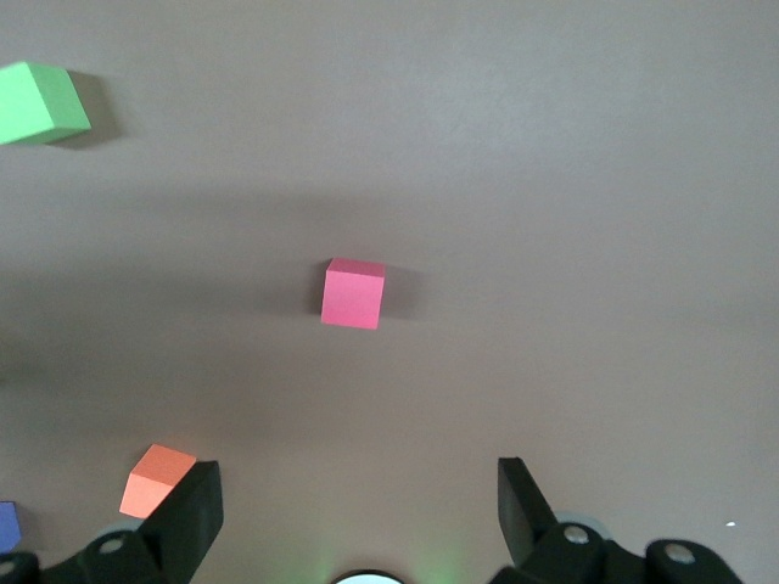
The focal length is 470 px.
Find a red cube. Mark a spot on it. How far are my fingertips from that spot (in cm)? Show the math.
Where the fingertips would meet: at (361, 465), depth ≈ 16.4 cm
Red cube: at (352, 293), depth ≈ 49.3 cm
Forward = object depth − fingertip depth = 49.3 − 16.4 = 32.9 cm
Right of the fingertips ≈ -3.1 cm
Down from the fingertips ≈ -6.0 cm
Total distance = √(forward² + right² + down²) = √(32.9² + (-3.1)² + (-6.0)²) = 33.6 cm
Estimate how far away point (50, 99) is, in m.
0.460
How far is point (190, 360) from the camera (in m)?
0.591
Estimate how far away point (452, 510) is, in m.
0.652
